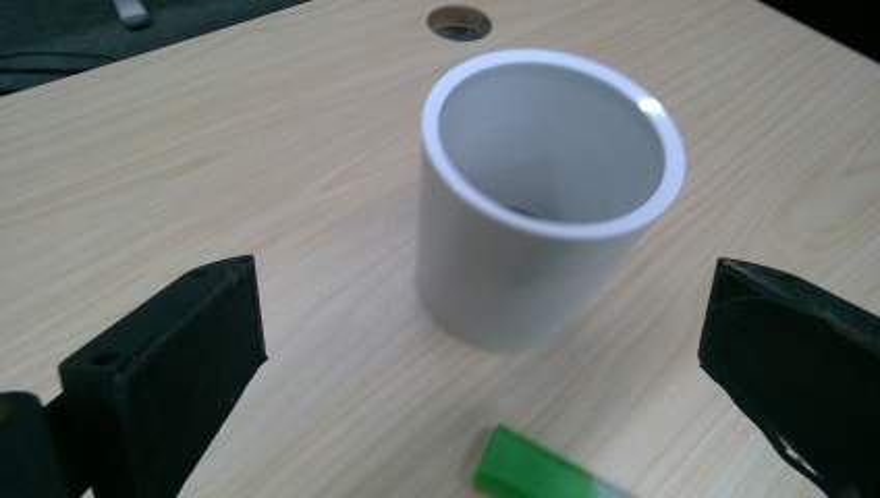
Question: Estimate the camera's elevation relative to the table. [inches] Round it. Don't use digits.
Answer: Eight inches

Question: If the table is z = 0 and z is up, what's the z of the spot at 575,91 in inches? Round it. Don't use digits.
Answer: Three inches

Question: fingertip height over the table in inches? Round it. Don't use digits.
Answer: Four inches

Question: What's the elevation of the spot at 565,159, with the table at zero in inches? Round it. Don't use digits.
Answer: Two inches

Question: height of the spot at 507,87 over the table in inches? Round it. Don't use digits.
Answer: Three inches

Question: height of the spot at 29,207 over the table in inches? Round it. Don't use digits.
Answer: Zero inches

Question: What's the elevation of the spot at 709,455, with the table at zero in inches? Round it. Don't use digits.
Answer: Zero inches

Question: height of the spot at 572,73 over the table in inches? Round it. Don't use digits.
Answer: Four inches

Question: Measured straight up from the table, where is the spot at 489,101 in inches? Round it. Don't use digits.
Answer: Three inches

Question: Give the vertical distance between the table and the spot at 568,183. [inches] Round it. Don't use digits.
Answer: Two inches

